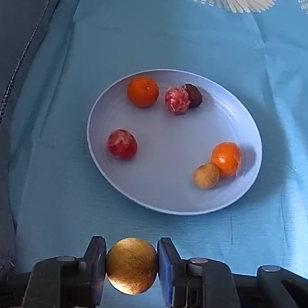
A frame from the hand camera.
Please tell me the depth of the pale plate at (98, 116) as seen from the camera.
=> 37.2 cm
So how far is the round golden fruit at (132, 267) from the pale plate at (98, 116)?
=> 26.2 cm
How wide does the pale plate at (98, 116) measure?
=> 19.9 cm
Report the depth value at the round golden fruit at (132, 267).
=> 13.2 cm
